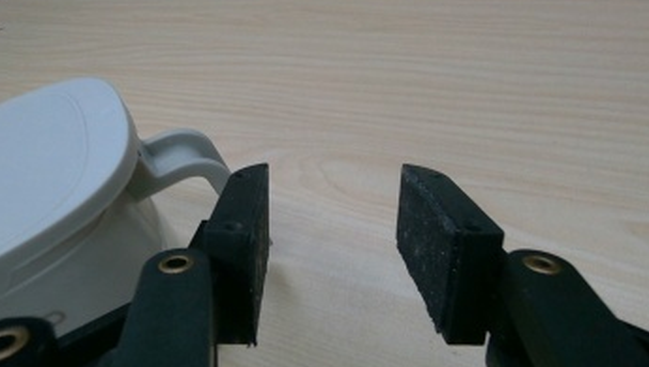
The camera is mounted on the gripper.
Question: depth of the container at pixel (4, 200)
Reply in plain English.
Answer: In camera coordinates, the container at pixel (4, 200) has a depth of 4.2 in.

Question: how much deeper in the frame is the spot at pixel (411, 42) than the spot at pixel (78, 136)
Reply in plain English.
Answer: Seen from the camera, the spot at pixel (411, 42) lies further off than the spot at pixel (78, 136) by about 8.2 in.

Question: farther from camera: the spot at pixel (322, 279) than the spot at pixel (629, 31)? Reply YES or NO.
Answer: NO.

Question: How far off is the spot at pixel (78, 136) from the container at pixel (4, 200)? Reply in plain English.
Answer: The 3D distance between the container at pixel (4, 200) and the spot at pixel (78, 136) comes to 1.0 in.

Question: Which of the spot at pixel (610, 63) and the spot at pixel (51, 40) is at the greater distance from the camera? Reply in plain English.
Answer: For the spot at pixel (610, 63) versus the spot at pixel (51, 40), the deeper object is the spot at pixel (51, 40).

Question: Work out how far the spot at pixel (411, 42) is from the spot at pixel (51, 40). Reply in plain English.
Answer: The spot at pixel (51, 40) lies at a distance from the spot at pixel (411, 42) of about 15.2 in.

